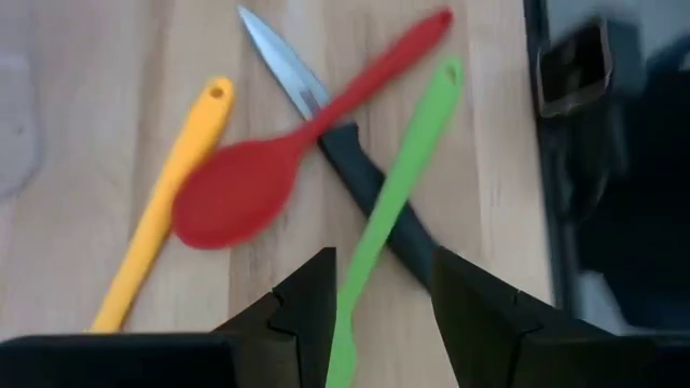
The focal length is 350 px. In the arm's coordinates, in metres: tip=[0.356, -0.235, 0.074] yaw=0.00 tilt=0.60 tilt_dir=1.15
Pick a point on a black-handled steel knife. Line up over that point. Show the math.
Black-handled steel knife: at (413, 246)
Where the gripper would land: (329, 261)
Gap right in the picture ≈ 0.041 m
Gap up in the picture ≈ 0.007 m
Picture right, in the arm's axes = (cos(yaw), sin(yaw)) = (cos(0.00), sin(0.00)) = (1.000, 0.000)
Picture up, in the arm's axes = (-sin(yaw), cos(yaw)) = (0.000, 1.000)
Move = gap right × picture right + gap up × picture up = 0.041 × (1.000, 0.000) + 0.007 × (0.000, 1.000) = (0.041, 0.007) m
New position = tip + move = (0.356, -0.235) + (0.041, 0.007) = (0.397, -0.228) m
Length of the move = √(0.041² + 0.007²) = 0.042 m
Lined up before moving (within 0.02 m)? 0.042 ≥ 0.02, so no
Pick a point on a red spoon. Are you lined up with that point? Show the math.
Red spoon: at (233, 193)
Where the gripper would land: (329, 261)
Gap right in the picture ≈ -0.049 m
Gap up in the picture ≈ 0.030 m
Picture right, in the arm's axes = (cos(yaw), sin(yaw)) = (cos(0.00), sin(0.00)) = (1.000, 0.000)
Picture up, in the arm's axes = (-sin(yaw), cos(yaw)) = (0.000, 1.000)
Move = gap right × picture right + gap up × picture up = -0.049 × (1.000, 0.000) + 0.030 × (0.000, 1.000) = (-0.049, 0.030) m
New position = tip + move = (0.356, -0.235) + (-0.049, 0.030) = (0.307, -0.205) m
Length of the move = √((-0.049)² + 0.030²) = 0.057 m
Lined up (within 0.02 m)? 0.057 ≥ 0.02, so no
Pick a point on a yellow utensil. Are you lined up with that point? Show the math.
Yellow utensil: at (202, 129)
Where the gripper would land: (329, 261)
Gap right in the picture ≈ -0.066 m
Gap up in the picture ≈ 0.063 m
Picture right, in the arm's axes = (cos(yaw), sin(yaw)) = (cos(0.00), sin(0.00)) = (1.000, 0.000)
Picture up, in the arm's axes = (-sin(yaw), cos(yaw)) = (0.000, 1.000)
Move = gap right × picture right + gap up × picture up = -0.066 × (1.000, 0.000) + 0.063 × (0.000, 1.000) = (-0.066, 0.063) m
New position = tip + move = (0.356, -0.235) + (-0.066, 0.063) = (0.290, -0.172) m
Length of the move = √((-0.066)² + 0.063²) = 0.091 m
Lined up (within 0.02 m)? 0.091 ≥ 0.02, so no
